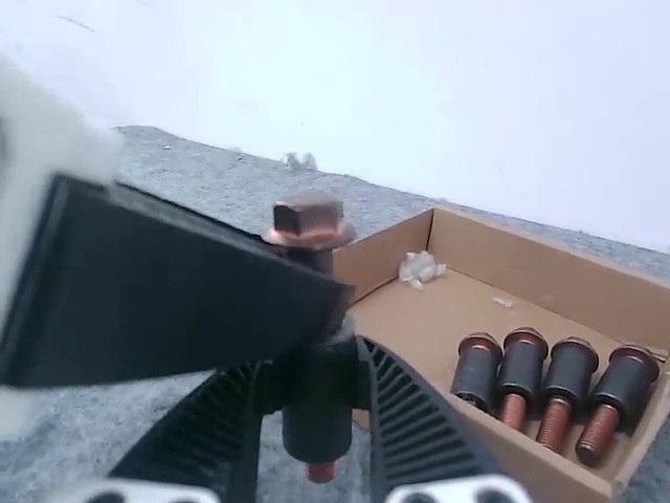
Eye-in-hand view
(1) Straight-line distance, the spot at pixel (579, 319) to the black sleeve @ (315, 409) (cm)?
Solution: Best guess: 22 cm.
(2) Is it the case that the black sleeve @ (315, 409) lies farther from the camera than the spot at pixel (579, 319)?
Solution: no
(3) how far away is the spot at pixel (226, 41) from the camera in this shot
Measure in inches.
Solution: 21 in.
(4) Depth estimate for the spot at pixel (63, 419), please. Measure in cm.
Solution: Maybe 21 cm.
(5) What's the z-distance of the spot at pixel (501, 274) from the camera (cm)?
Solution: Estimated at 30 cm.
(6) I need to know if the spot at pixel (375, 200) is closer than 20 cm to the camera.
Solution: no
